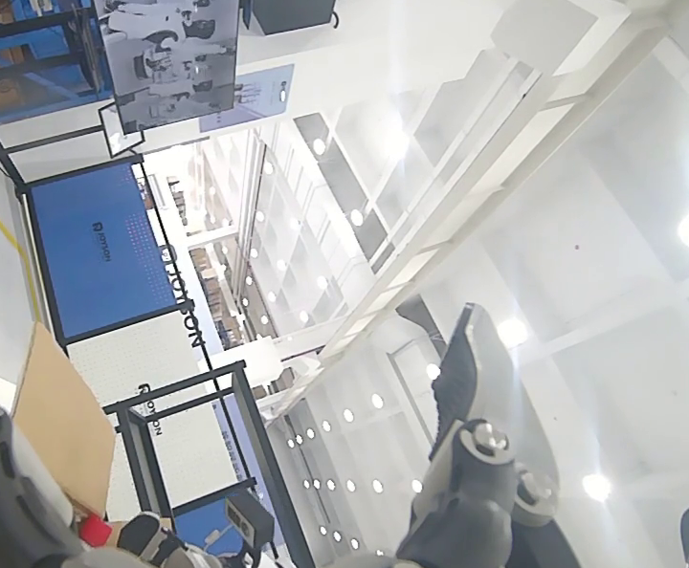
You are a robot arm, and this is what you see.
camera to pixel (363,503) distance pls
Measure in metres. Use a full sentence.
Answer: In this image, the depth of pixel (363,503) is roughly 6.02 m.
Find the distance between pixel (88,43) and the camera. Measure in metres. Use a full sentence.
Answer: In this image, the depth of pixel (88,43) is roughly 2.42 m.
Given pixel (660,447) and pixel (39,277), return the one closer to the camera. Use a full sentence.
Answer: Comparing pixel (660,447) and pixel (39,277), the smaller distance from the camera belongs to pixel (39,277).
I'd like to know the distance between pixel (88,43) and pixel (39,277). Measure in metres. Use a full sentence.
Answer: Pixel (88,43) and pixel (39,277) are 1.80 m apart.
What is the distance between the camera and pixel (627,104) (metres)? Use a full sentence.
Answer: Pixel (627,104) sits 4.10 m from the camera.
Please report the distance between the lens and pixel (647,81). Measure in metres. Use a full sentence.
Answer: Seen from the camera, pixel (647,81) lies at a depth of 3.95 m.
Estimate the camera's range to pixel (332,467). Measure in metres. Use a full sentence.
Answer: By my estimate, pixel (332,467) is 6.11 m from the camera.
